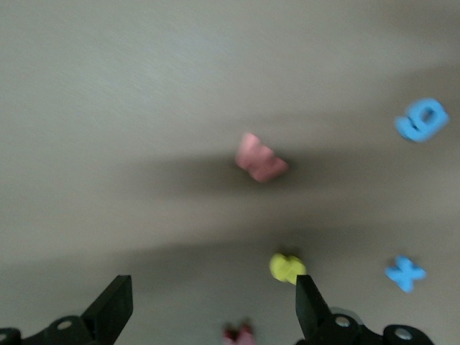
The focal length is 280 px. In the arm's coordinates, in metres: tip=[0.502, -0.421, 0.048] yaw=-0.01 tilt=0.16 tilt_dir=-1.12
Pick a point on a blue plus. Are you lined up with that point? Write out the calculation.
Blue plus: at (406, 272)
Spot straight below the gripper: (213, 238)
Offset right in the image ≈ 0.157 m
Offset up in the image ≈ -0.035 m
Image right, in the arm's axes = (cos(yaw), sin(yaw)) = (cos(-0.01), sin(-0.01)) = (1.000, -0.010)
Image up, in the arm's axes = (-sin(yaw), cos(yaw)) = (0.010, 1.000)
Move = offset right × image right + offset up × image up = 0.157 × (1.000, -0.010) + (-0.035) × (0.010, 1.000) = (0.157, -0.037) m
Target = tip + move = (0.502, -0.421) + (0.157, -0.037) = (0.659, -0.458) m
Length of the move = √(0.157² + (-0.037)²) = 0.161 m
Lined up (within 0.02 m)? 0.161 ≥ 0.02, so no
